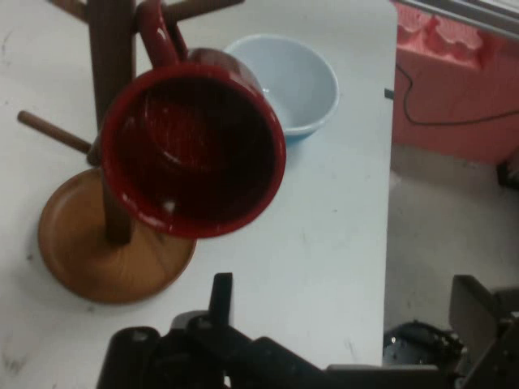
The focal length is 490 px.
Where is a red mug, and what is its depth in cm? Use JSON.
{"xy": [193, 153], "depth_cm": 33.6}
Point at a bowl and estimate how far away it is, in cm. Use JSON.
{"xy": [298, 80], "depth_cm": 59.9}
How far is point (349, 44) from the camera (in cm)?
71.4
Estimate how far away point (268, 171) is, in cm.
28.5
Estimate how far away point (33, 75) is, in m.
0.571
